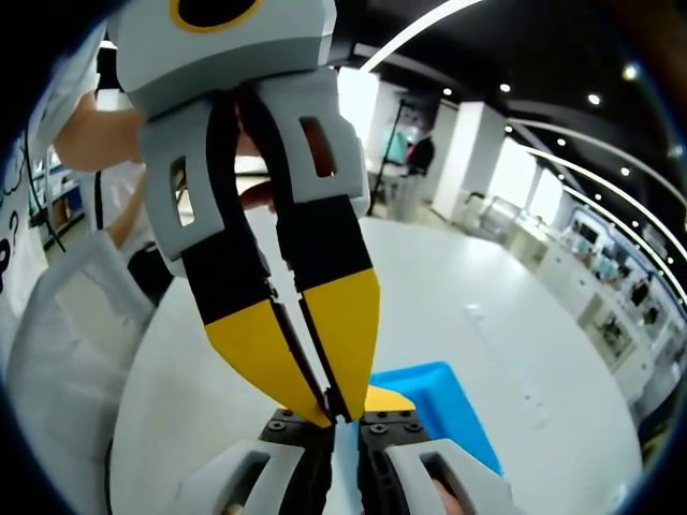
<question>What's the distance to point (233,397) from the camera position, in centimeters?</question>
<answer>20.7 cm</answer>
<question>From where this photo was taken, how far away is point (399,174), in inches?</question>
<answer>76.3 in</answer>
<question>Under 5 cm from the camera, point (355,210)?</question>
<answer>Nope</answer>
